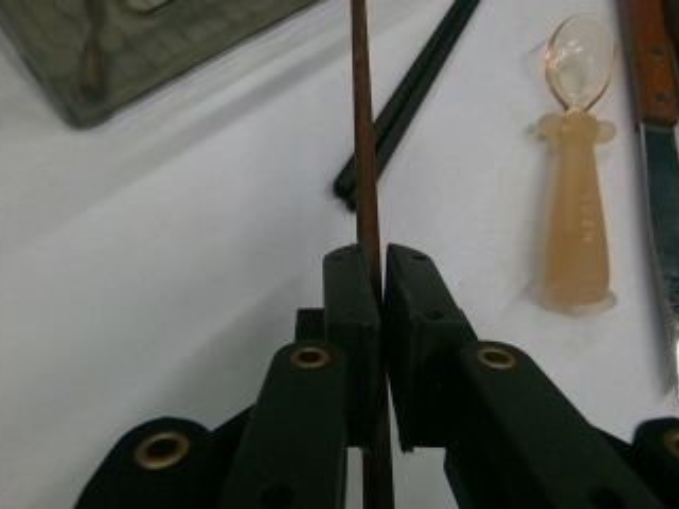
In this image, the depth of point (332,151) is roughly 175 mm.
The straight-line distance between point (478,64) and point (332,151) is 81 mm.
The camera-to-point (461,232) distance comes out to 162 mm.
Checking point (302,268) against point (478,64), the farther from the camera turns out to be point (478,64).
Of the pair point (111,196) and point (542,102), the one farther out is point (542,102).
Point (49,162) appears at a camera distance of 165 mm.
